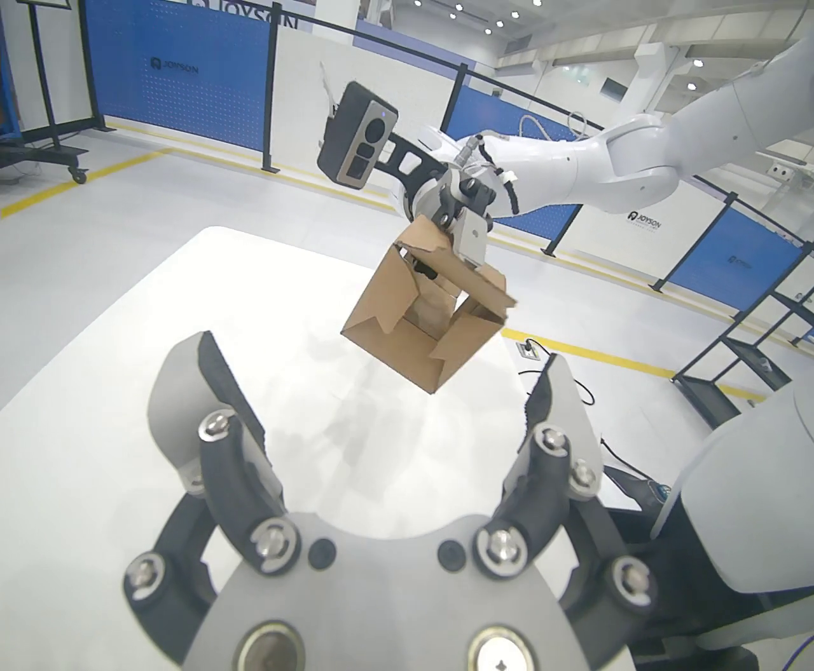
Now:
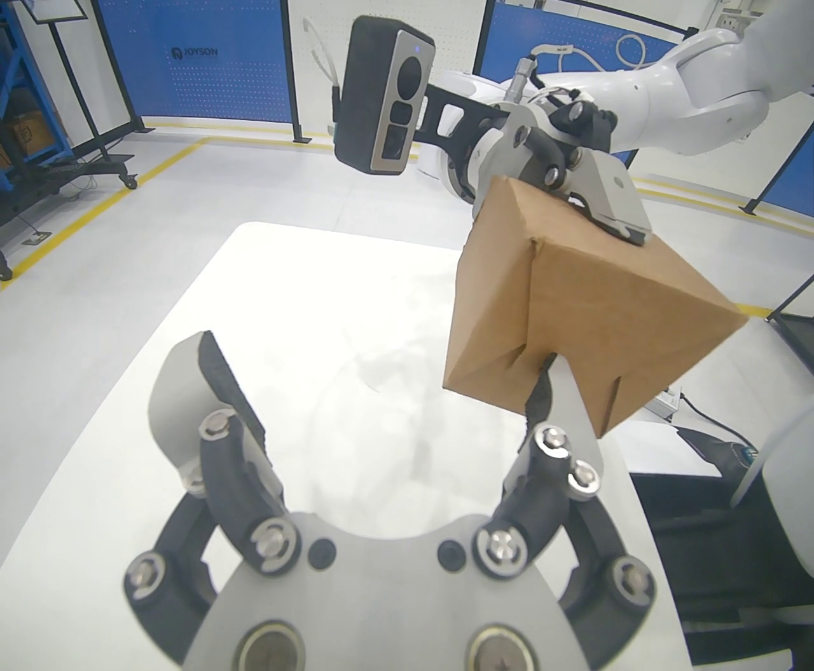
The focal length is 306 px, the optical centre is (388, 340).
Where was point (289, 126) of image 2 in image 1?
[259, 154]
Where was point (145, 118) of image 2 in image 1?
[107, 117]
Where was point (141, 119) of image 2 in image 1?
[103, 118]
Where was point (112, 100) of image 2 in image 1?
[76, 93]
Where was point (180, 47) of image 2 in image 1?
[161, 59]
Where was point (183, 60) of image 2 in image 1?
[161, 70]
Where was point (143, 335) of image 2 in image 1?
[63, 336]
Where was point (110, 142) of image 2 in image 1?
[65, 133]
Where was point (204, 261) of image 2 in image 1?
[147, 267]
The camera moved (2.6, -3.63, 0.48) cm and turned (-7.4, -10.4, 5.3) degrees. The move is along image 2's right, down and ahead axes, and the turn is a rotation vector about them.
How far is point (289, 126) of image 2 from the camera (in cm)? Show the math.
In image 1: (259, 154)
Lens distortion: too large to triangulate
Depth by eye ≈ 261.3 cm
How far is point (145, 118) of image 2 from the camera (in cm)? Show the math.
In image 1: (107, 117)
Lens distortion: too large to triangulate
Depth by eye ≈ 260.5 cm
